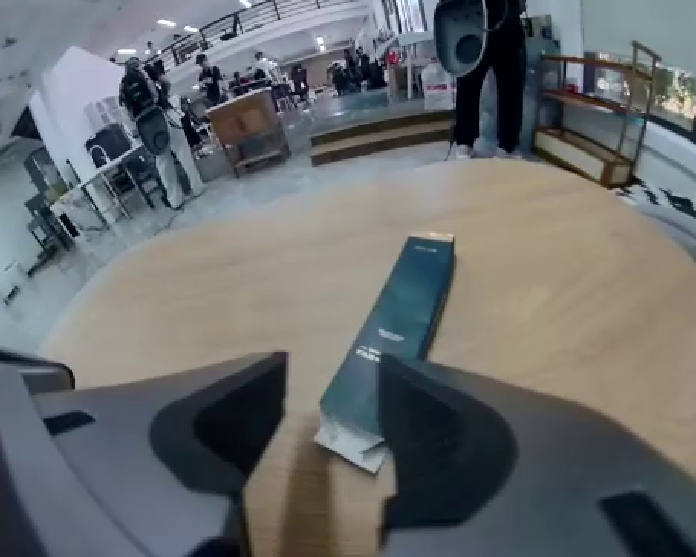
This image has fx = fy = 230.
Q: Does the gap between the lens and the spot at (328, 366) exceed 0.08 m? Write 1 for yes and 0 for no.
A: 1
Q: Distance from camera to the spot at (386, 230) minus distance to the long dark teal carton at (395, 308): what is it? Reply in plain English.
A: 0.095 m, approximately.
Q: How much is the distance from the long dark teal carton at (395, 308) to the spot at (344, 317)? Reply in plain English.
A: About 0.047 m, straight-line.
